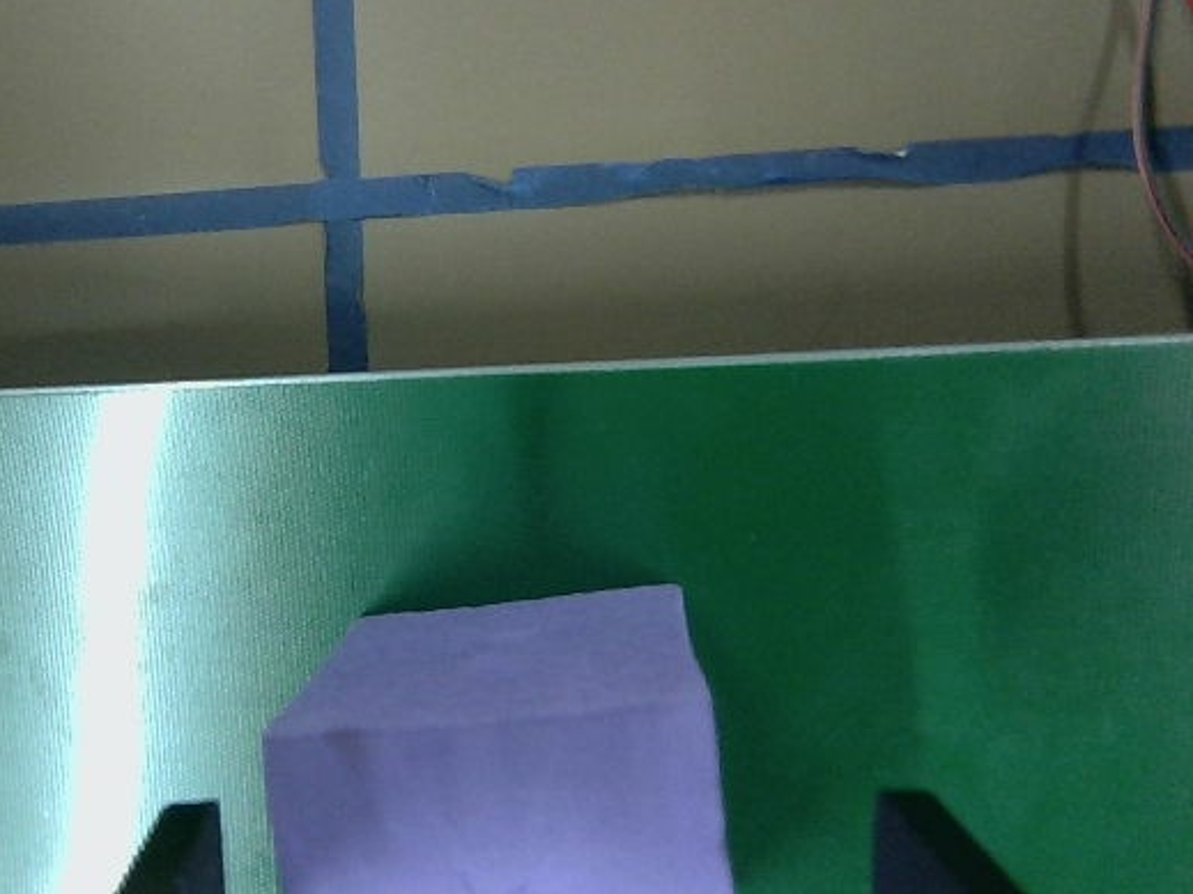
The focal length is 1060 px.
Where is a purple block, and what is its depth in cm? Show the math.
Position in the image: (495, 800)
Edge pixels: (274, 832), (717, 783)
Size in the image = √((717 - 274)² + (832 - 783)²) = 446 px
Actual size ≈ 6.1 cm
Depth = focal length × actual size / size in the image = 1060 × 6.1 / 446 = 14.5 cm
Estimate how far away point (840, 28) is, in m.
0.24
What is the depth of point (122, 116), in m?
0.27
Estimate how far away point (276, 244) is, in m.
0.26
